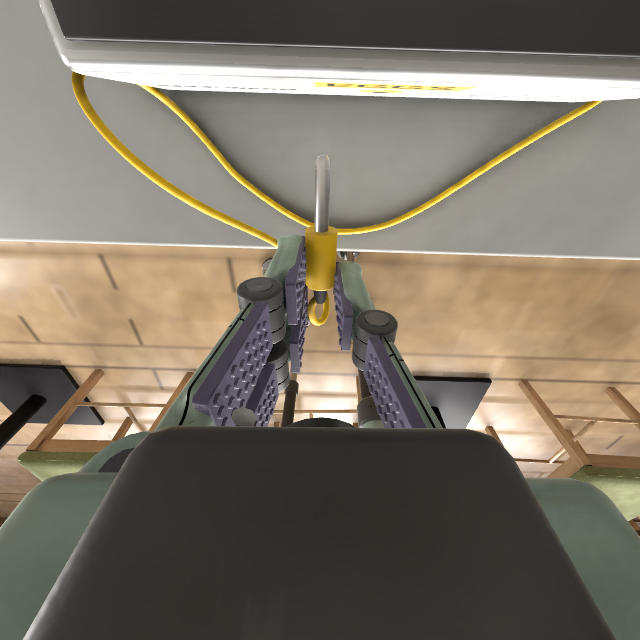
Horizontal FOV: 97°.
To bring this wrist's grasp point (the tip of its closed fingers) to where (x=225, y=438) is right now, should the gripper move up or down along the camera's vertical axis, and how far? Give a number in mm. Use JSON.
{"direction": "down", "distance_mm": 22}

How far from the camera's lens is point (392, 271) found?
1.103m

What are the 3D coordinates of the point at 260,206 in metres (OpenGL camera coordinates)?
(-0.043, 0.081, -0.200)

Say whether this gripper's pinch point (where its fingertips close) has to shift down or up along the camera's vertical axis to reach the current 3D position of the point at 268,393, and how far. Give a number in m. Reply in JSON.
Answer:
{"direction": "down", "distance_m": 0.038}

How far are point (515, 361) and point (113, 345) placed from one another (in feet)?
6.463

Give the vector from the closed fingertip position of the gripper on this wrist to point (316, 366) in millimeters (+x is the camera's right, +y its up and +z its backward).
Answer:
(-18, -249, -1288)

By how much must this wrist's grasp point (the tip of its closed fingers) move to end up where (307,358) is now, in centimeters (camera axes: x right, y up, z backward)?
(-6.2, -20.4, -125.6)

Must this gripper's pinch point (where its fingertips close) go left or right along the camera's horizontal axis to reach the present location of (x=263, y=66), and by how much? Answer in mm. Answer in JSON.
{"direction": "left", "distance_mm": 20}

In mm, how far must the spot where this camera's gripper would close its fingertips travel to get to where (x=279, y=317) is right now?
43

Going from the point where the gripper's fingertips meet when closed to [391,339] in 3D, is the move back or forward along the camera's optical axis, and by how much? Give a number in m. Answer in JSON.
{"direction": "back", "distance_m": 0.036}

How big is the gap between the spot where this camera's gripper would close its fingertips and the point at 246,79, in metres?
0.086

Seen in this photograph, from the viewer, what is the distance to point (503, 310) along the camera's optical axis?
1.201 m

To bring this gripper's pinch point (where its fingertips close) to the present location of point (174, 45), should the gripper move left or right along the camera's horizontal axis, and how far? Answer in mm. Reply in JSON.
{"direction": "left", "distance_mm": 49}

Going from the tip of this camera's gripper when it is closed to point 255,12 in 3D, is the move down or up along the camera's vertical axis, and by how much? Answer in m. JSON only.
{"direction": "up", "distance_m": 0.083}

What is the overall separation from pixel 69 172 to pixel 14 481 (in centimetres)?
337.4

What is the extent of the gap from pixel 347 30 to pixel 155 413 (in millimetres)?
1986

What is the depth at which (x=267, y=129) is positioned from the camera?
0.173m

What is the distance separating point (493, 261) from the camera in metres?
1.071

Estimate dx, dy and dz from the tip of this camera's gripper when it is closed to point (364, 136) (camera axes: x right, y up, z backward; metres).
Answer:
(0.028, 0.102, -0.042)

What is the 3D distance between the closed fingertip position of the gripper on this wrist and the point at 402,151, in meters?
0.119
